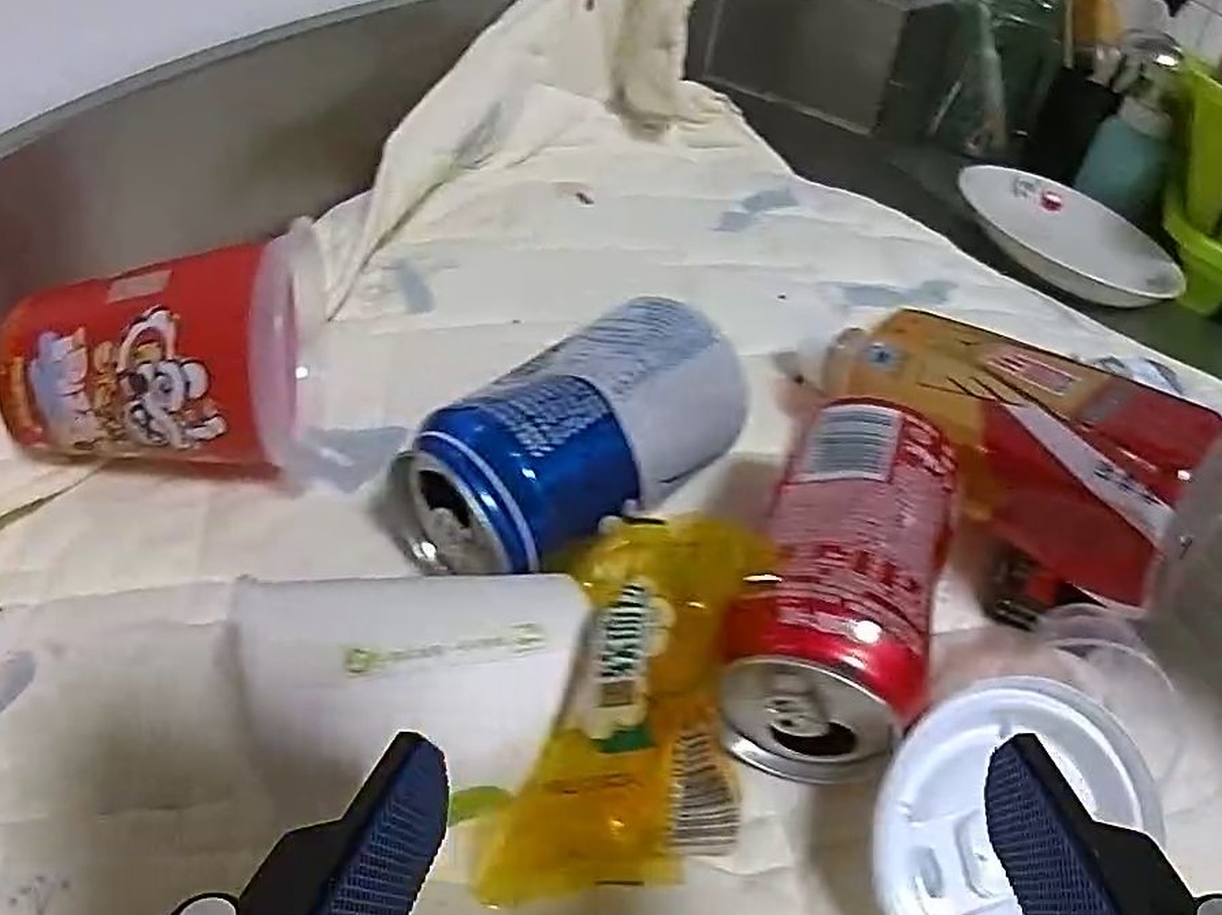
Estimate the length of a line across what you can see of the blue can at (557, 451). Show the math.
Real size ≈ 12.3 cm
Edges: (405, 539), (735, 350)
Size in pixels = √((735 − 405)² + (539 − 350)²) = 380 px
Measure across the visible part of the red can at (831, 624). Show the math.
Real size ≈ 11.7 cm
Edges: (808, 780), (866, 400)
Size in pixels = √((866 − 808)² + (780 − 400)²) = 384 px
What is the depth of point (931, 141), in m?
0.706
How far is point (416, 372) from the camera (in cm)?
32.8
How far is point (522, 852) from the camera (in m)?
0.186
